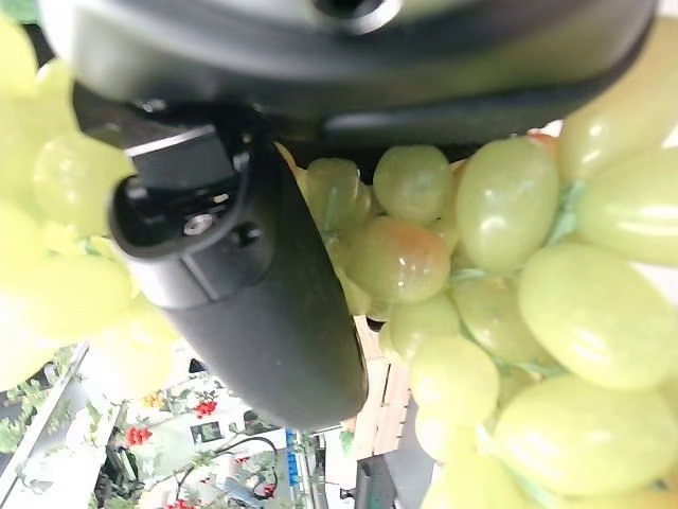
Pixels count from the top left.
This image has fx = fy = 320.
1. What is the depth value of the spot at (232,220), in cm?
5.4 cm.
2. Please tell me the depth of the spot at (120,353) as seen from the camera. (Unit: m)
0.083 m.
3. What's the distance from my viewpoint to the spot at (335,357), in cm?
8.3 cm.
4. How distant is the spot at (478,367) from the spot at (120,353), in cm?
9.5 cm.
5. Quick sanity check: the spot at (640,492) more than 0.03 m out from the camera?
Yes.
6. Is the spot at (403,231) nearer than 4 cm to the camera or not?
No.
